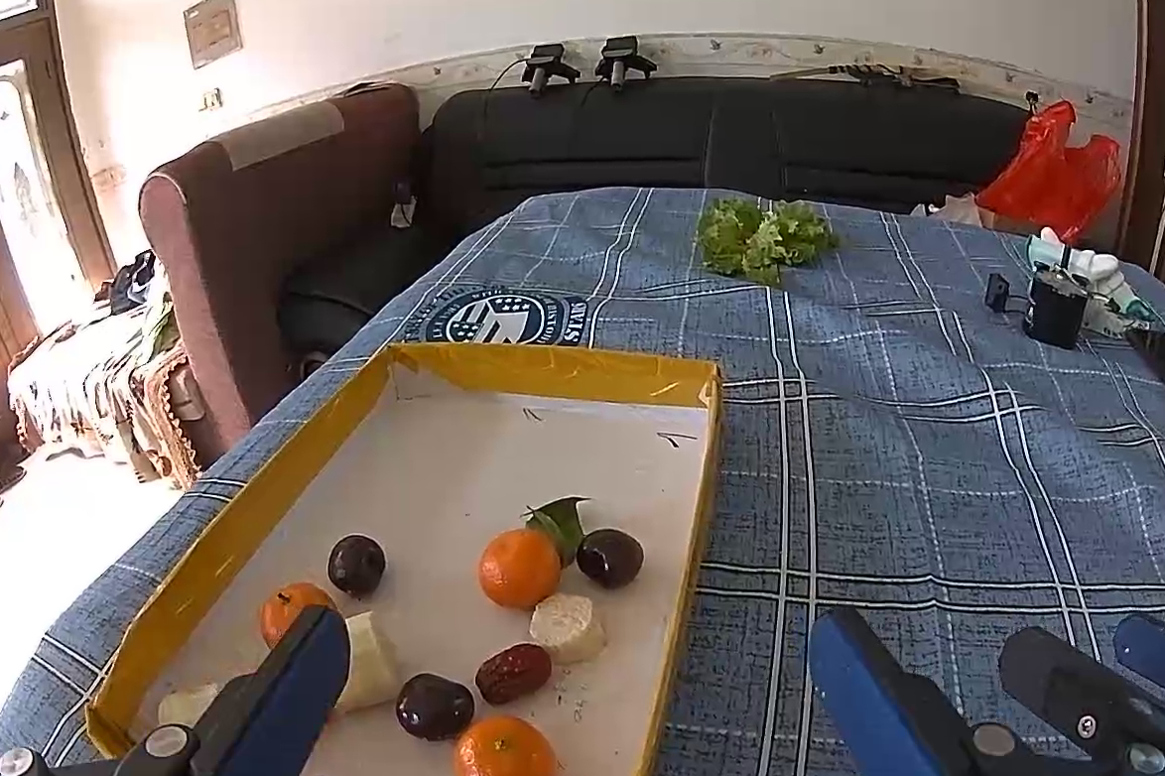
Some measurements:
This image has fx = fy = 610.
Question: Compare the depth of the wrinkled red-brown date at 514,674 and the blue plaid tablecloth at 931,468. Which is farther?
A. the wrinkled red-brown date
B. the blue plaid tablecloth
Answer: B.

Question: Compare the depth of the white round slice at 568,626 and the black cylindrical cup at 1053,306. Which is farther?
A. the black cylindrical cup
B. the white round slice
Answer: A.

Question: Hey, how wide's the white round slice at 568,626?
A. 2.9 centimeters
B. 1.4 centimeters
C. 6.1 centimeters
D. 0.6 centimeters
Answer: A.

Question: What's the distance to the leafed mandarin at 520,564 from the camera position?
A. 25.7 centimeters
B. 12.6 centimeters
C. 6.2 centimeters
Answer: A.

